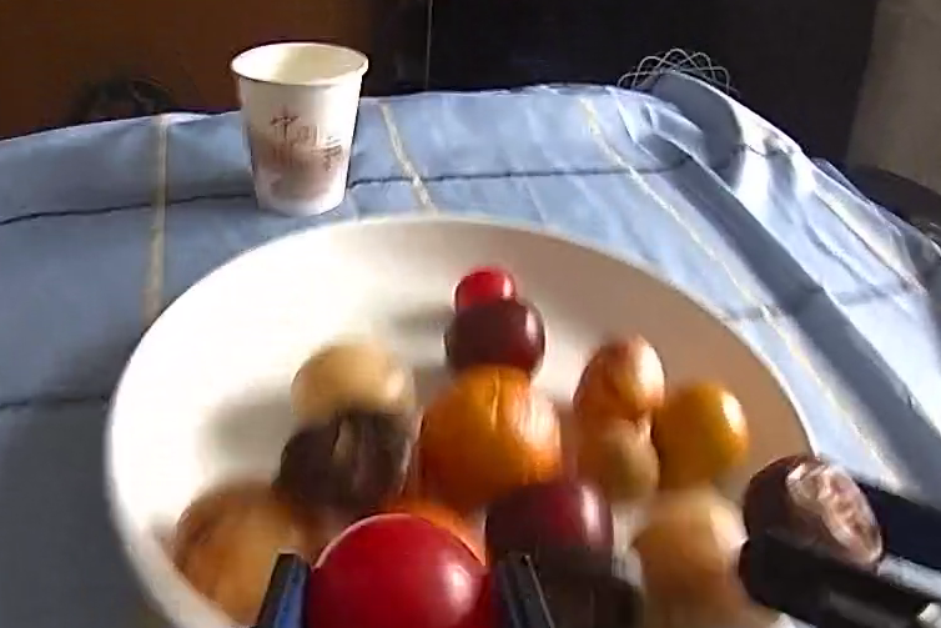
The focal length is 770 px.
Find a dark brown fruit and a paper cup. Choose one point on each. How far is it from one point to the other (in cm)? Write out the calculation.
Dark brown fruit: pixel (497, 330), depth ≈ 29.2 cm
Paper cup: pixel (296, 88), depth ≈ 36.7 cm
Gap in the image plane ≈ 15.8 cm
Depth gap = 36.7 - 29.2 = 7.5 cm
Distance = √(gap in the image plane² + depth gap²) = √(15.8² + 7.5²) = 17.5 cm
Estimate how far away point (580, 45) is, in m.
1.172
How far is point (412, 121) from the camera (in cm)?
51.1
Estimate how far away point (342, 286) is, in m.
0.340
